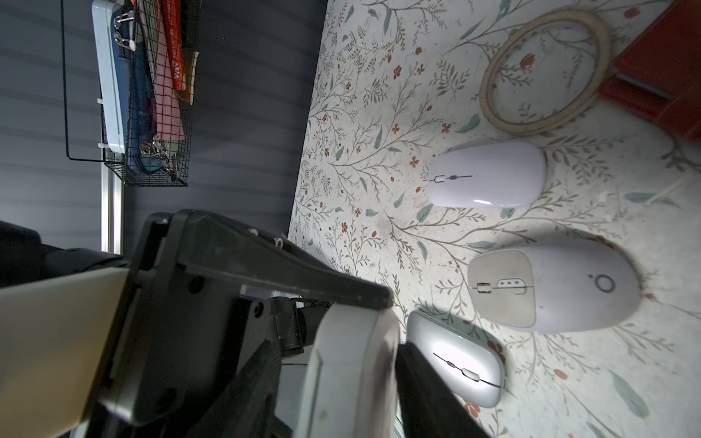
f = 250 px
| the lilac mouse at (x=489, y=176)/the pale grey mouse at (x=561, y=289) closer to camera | The pale grey mouse |
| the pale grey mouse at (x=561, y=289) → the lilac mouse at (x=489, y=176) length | 100 mm |
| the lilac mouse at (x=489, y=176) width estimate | 57 mm |
